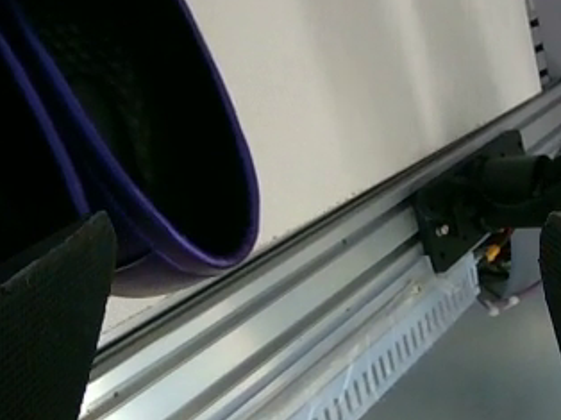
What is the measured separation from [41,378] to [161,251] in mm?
135

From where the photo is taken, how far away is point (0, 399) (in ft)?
0.348

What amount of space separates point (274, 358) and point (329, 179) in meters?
0.123

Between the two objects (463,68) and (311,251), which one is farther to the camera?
(463,68)

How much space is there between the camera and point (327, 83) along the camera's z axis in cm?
47.4

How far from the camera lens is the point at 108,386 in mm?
348

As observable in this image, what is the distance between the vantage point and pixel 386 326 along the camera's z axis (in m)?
0.512

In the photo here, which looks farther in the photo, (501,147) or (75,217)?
(501,147)

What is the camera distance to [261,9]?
428 millimetres

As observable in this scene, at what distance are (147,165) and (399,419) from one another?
0.307m

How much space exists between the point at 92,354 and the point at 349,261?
351 millimetres

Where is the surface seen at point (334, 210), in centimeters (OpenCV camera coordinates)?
(3.8, -0.1, 47.6)

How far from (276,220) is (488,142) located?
0.289 m

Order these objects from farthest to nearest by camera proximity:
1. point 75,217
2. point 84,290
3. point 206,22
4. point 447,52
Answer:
point 447,52 → point 206,22 → point 75,217 → point 84,290

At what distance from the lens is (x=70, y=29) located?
304 mm

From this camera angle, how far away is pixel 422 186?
549 millimetres

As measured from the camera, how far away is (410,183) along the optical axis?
544 millimetres

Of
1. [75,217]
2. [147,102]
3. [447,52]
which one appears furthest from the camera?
[447,52]

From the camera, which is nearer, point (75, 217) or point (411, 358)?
point (75, 217)

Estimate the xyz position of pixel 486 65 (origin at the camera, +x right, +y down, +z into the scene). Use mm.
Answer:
(199, -139, 652)

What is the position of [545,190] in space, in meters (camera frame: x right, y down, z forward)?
(0.206, -0.015, 0.529)

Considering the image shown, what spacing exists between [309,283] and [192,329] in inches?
3.82

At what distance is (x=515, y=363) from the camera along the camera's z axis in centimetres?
66.4
